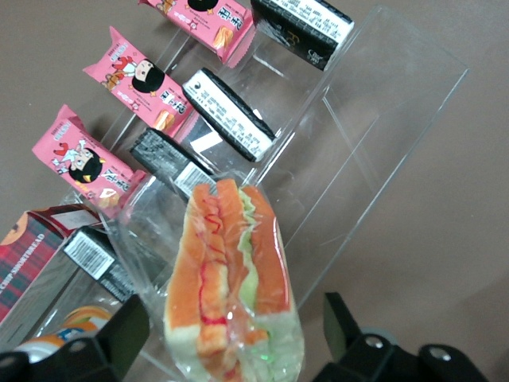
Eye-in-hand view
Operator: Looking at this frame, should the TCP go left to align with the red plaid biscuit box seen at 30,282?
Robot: Yes
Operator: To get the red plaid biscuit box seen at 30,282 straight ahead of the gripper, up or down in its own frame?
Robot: Down
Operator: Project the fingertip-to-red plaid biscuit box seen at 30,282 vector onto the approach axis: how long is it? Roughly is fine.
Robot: Roughly 89 millimeters
